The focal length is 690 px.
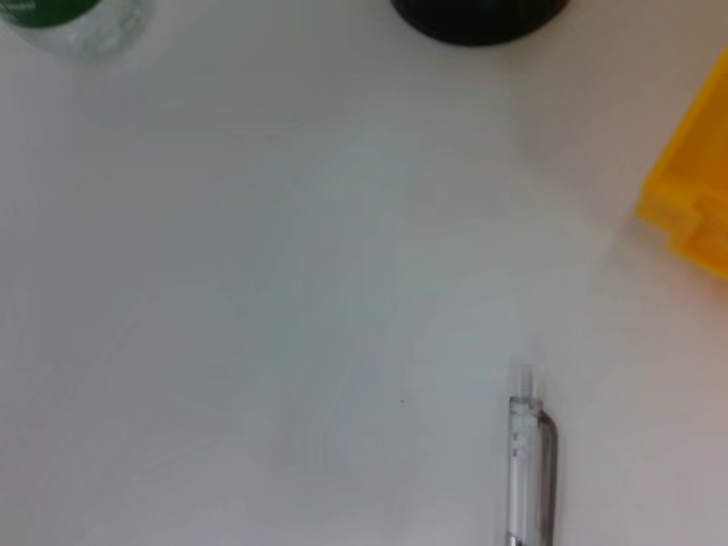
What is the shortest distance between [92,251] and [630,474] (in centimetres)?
21.0

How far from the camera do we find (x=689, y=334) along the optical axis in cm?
23.1

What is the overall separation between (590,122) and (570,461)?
0.396 feet

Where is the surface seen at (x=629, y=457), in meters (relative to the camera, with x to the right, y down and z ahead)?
(0.083, 0.059, 0.225)

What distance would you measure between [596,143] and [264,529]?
0.179 meters

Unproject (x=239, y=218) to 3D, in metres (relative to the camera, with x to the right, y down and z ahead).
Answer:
(-0.051, -0.021, 0.264)

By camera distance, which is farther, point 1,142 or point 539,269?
point 1,142

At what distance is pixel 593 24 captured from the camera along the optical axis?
0.860 ft

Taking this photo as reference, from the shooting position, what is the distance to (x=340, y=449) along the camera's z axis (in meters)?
0.238

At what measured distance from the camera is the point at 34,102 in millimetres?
289

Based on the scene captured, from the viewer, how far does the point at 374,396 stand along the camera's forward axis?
0.790ft

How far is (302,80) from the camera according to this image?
0.275 metres

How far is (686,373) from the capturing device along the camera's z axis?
8.98 inches

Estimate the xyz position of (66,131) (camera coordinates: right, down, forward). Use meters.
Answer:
(-0.125, -0.059, 0.286)

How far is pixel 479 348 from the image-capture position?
0.785 ft

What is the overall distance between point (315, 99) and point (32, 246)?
0.413 ft

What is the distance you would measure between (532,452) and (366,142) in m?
0.127

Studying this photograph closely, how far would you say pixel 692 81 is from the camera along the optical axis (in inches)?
9.90

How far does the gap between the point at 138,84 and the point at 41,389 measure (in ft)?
0.417

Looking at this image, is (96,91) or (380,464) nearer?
(380,464)

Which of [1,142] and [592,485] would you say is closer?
[592,485]
